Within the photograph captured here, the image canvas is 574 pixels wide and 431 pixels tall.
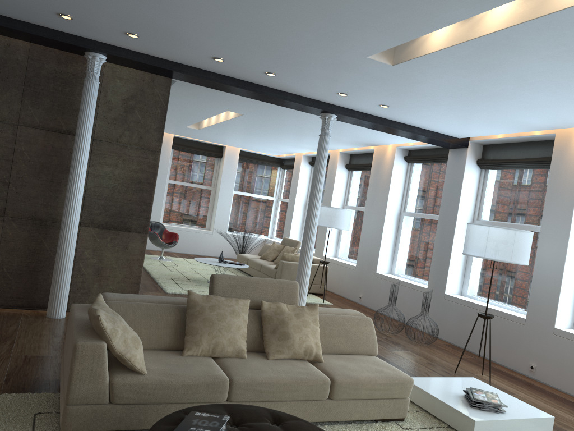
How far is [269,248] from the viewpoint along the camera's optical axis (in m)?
11.1

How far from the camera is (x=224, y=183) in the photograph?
44.0 ft

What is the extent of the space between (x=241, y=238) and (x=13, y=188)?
8549 millimetres

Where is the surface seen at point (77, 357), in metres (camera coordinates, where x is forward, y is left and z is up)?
(2.91, 1.23, -0.83)

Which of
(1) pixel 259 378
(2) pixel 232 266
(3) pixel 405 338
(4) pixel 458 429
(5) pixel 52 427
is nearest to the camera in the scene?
(5) pixel 52 427

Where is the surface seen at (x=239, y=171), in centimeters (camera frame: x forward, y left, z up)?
(1394, 134, 123)

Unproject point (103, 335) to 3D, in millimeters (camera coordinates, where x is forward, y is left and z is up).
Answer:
(3009, 1111, -728)

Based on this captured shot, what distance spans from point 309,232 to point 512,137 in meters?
3.05

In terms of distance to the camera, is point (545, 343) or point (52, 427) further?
point (545, 343)

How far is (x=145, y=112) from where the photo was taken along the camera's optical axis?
19.4ft

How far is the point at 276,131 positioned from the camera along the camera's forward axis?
30.8 feet

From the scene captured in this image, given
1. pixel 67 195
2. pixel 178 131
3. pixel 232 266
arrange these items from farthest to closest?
pixel 178 131, pixel 232 266, pixel 67 195

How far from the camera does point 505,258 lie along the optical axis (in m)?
5.28

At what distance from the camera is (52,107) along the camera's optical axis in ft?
18.0

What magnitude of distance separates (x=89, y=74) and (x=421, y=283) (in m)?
6.02

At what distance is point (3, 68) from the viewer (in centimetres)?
528

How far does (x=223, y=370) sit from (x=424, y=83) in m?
3.32

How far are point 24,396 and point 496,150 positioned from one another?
21.8 ft

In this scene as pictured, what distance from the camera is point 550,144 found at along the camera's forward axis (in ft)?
21.4

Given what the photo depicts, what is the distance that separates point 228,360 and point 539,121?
4443 mm

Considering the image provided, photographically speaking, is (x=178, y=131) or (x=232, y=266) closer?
(x=232, y=266)

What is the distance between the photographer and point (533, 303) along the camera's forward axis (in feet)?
20.0
